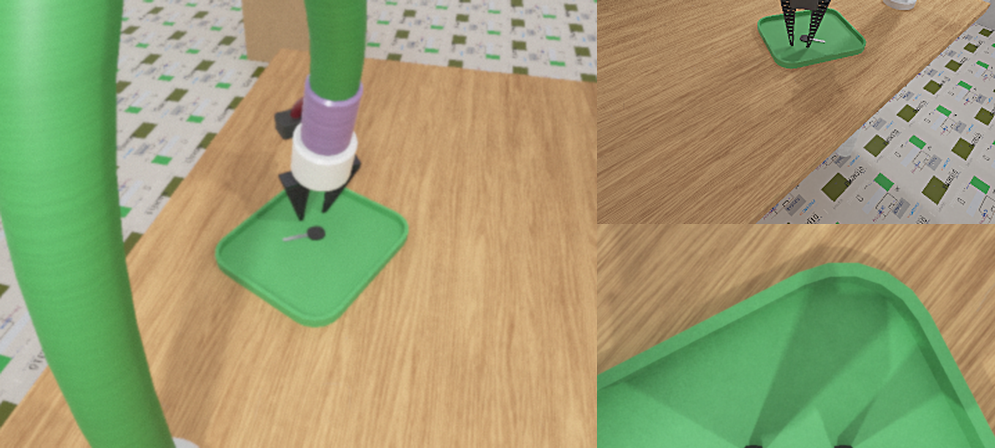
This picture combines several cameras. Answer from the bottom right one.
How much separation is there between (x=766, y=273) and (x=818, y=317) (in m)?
0.03

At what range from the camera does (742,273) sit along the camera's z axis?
0.12m

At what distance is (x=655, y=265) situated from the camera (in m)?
0.12

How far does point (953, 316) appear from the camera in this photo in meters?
0.12

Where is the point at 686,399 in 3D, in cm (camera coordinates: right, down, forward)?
(-4.4, 2.6, 11.2)

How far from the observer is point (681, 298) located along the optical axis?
11.6 cm

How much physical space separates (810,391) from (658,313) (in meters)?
0.07

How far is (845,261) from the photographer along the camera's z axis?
0.12 m

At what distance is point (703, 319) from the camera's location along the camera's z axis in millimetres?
116

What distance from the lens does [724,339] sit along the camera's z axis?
4.45 inches

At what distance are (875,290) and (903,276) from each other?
16mm

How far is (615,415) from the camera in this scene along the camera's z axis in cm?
11.2

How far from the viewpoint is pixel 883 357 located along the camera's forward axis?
4.49 inches

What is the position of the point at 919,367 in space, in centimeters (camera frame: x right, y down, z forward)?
(5.1, 1.3, 11.4)

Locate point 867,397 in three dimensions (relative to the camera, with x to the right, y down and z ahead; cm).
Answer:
(2.9, 2.5, 11.4)

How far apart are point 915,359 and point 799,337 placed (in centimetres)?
4.9

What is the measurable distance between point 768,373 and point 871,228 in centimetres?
7.5

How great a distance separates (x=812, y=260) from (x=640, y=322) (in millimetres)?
77
